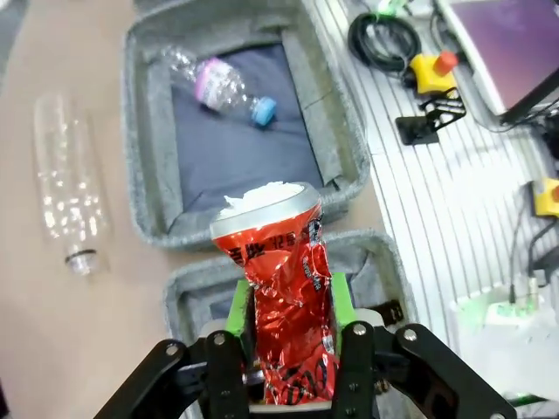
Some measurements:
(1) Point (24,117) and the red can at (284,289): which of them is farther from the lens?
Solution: Point (24,117)
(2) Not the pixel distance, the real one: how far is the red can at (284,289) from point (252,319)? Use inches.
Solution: About 0.8 in
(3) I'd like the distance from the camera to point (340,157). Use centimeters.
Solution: About 33.4 cm
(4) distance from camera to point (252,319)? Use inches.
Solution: About 5.2 in
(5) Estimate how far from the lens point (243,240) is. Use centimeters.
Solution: About 13.0 cm
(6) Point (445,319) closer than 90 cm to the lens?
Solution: Yes
